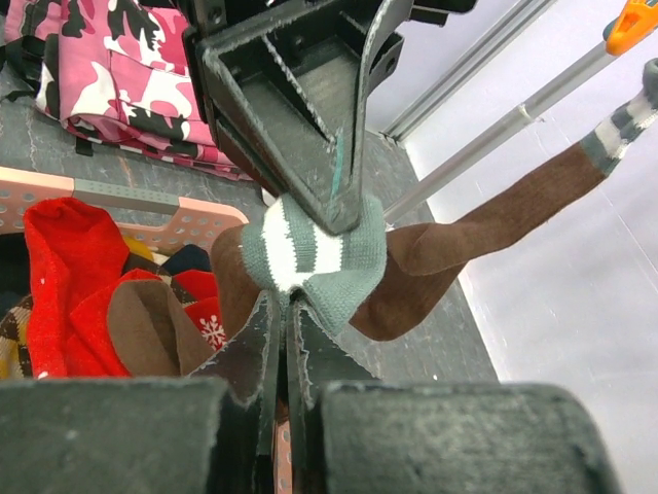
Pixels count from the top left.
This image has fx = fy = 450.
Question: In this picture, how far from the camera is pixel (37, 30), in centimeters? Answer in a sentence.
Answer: Pixel (37, 30) lies at roughly 42.9 centimeters from the camera.

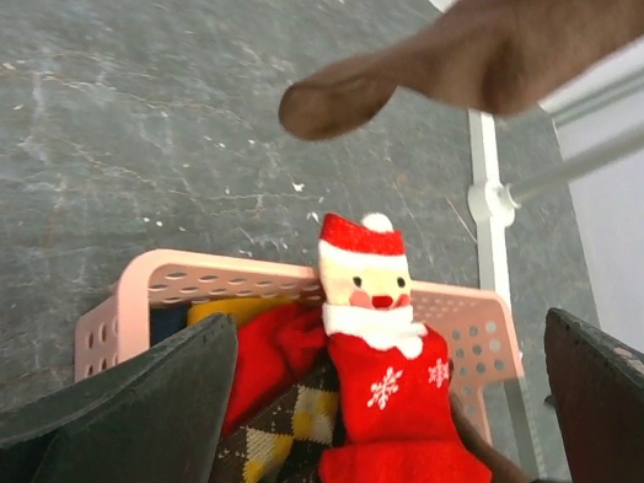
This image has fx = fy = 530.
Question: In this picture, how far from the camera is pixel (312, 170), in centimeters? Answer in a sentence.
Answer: Pixel (312, 170) lies at roughly 42.0 centimeters from the camera.

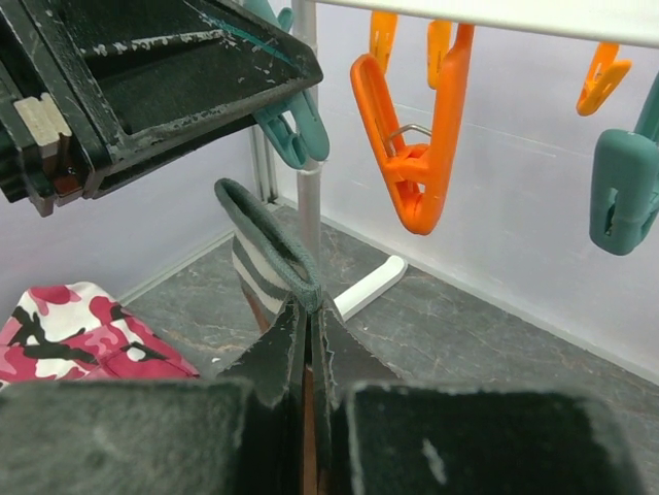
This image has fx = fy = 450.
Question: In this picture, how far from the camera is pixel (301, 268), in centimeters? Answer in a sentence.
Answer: Pixel (301, 268) lies at roughly 13.8 centimeters from the camera.

